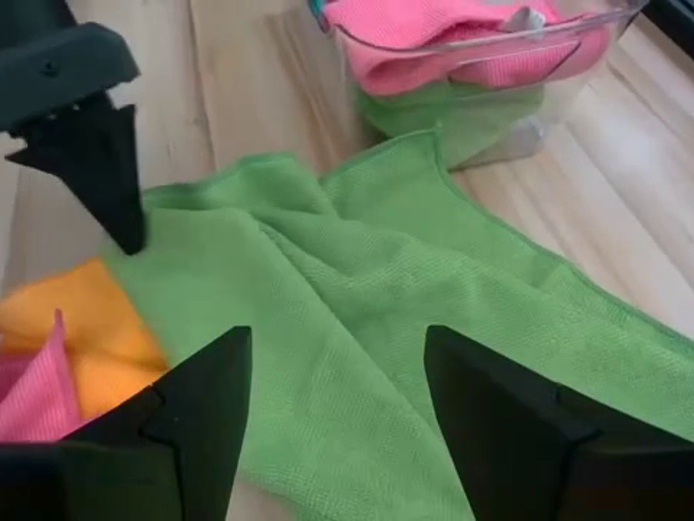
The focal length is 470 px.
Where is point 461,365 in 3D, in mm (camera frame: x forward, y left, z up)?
(89, -21, -19)

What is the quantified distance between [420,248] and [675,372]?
0.146 m

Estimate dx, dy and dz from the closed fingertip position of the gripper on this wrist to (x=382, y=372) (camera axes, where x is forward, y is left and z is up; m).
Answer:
(0.126, -0.017, -0.037)

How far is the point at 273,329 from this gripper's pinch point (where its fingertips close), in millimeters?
134

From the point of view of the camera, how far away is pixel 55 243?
281 millimetres

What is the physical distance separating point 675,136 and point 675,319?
0.153 meters

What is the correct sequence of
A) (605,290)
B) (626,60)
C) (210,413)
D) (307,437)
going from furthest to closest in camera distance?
(626,60)
(605,290)
(307,437)
(210,413)

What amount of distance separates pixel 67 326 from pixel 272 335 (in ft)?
0.386

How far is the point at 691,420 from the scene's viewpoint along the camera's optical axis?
0.248 meters

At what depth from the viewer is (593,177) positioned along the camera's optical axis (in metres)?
0.333

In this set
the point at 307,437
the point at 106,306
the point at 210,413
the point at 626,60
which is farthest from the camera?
the point at 626,60

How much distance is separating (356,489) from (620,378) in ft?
0.496

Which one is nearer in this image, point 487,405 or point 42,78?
point 487,405

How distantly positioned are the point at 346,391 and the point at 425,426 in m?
0.040

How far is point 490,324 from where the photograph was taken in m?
0.270

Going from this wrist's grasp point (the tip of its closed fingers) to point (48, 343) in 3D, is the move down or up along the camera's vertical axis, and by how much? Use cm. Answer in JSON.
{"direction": "down", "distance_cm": 2.3}

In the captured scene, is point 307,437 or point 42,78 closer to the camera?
point 42,78

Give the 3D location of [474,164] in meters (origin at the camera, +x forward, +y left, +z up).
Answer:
(0.334, -0.087, 0.066)

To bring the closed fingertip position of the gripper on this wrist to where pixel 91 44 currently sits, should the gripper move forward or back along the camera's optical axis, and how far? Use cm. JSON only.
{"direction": "forward", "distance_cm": 4.4}

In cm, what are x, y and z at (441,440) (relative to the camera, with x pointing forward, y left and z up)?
(22.2, -4.3, -8.4)

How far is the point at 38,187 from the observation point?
0.304 metres

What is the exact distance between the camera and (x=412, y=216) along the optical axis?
299mm

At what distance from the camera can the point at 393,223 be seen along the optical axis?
0.296m

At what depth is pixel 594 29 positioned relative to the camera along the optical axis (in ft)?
0.882

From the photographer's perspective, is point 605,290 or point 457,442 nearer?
point 457,442

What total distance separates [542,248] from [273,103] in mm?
217

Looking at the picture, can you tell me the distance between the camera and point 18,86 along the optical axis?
0.145 meters
